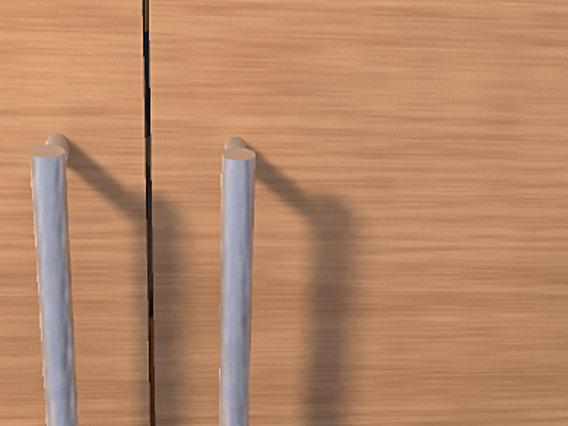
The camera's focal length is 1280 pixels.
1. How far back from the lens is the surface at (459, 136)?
45.4cm from the camera.
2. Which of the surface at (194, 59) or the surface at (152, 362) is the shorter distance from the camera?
That would be the surface at (194, 59).
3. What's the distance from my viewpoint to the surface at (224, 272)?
Somewhere near 43.4cm.
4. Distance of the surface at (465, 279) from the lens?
The depth is 47.9cm.
